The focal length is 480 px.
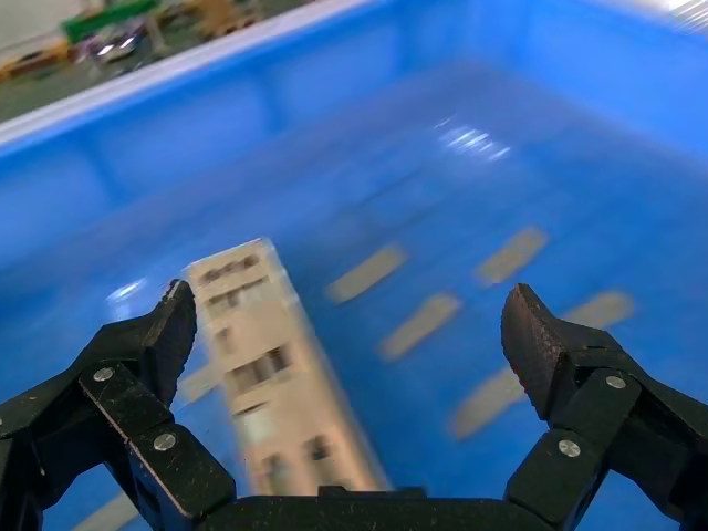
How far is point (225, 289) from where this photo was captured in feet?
0.820

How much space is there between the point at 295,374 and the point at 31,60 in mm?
3873

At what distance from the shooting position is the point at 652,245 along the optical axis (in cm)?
26.5

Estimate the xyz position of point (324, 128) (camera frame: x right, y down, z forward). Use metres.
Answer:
(-0.024, -0.107, 0.379)

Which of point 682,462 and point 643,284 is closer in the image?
point 682,462

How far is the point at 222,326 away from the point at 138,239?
0.127m

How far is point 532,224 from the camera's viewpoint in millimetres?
286

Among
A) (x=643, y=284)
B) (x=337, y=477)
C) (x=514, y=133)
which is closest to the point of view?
(x=337, y=477)

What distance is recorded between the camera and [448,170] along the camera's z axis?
32.7 centimetres

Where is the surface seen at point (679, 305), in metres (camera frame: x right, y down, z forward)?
(0.155, 0.019, 0.237)

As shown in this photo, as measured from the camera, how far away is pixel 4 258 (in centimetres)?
31.3

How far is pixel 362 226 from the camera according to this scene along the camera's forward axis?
302 mm

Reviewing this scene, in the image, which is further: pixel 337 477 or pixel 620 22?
pixel 620 22

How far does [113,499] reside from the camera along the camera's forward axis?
19.8 centimetres

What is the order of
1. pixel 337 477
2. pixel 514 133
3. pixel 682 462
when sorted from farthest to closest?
pixel 514 133 > pixel 337 477 > pixel 682 462

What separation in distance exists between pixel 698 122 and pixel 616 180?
0.057 m

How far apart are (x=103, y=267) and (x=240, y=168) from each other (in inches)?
4.70

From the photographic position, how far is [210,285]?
0.252m

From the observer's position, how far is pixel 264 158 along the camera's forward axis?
361mm

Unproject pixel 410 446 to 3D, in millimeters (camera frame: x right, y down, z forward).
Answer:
(24, 77, 204)

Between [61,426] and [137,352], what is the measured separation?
24mm

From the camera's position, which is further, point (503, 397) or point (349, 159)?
point (349, 159)

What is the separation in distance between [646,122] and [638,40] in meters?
0.051
